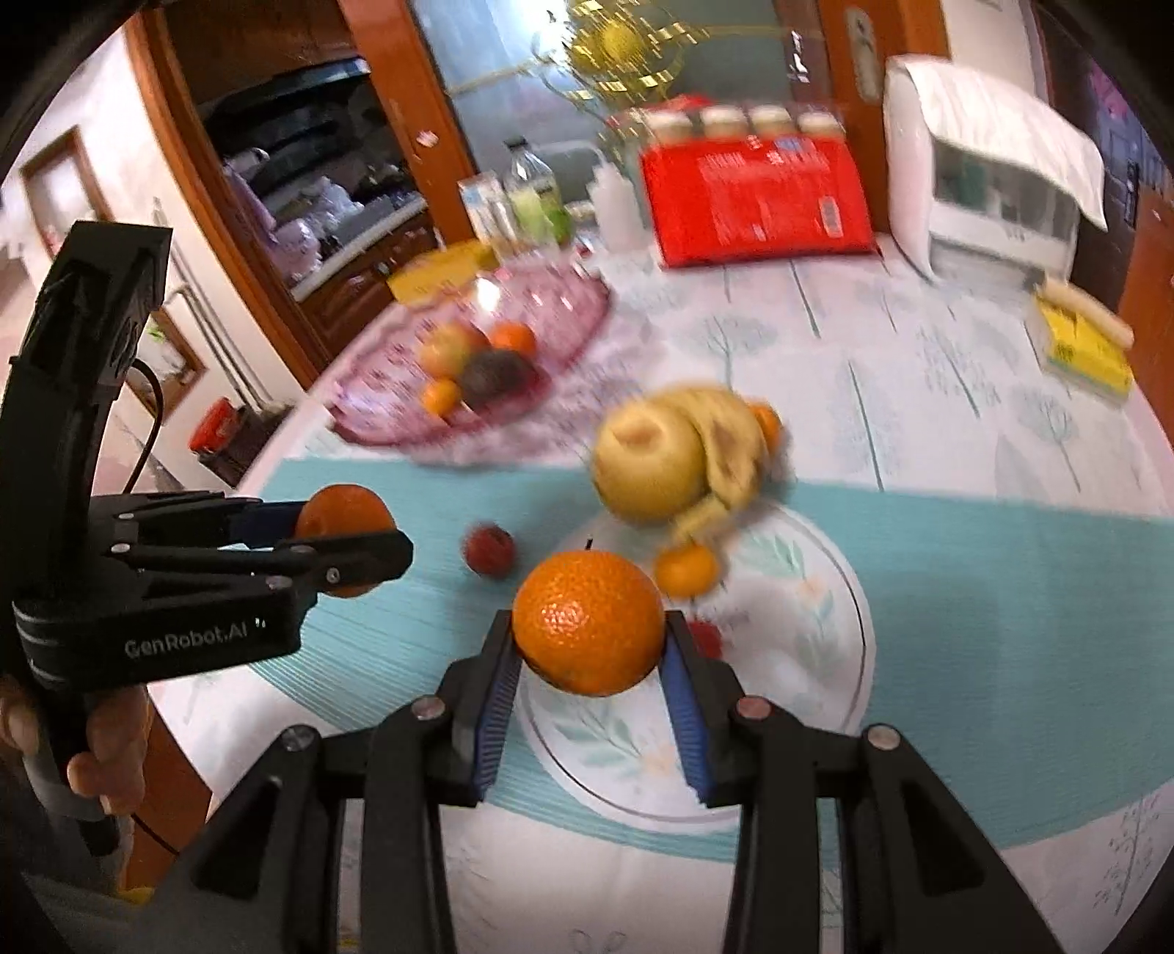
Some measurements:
### Which object has less sideways clearance from the picture's right border, the smaller orange fruit at x=687, y=571 or the small red fruit at x=491, y=551?
the smaller orange fruit

### If a plate must go to the right of both the smaller orange fruit at x=687, y=571 and the small red fruit at x=491, y=551 in the image, which one must it go beside, the smaller orange fruit at x=687, y=571 or the small red fruit at x=491, y=551?
the smaller orange fruit

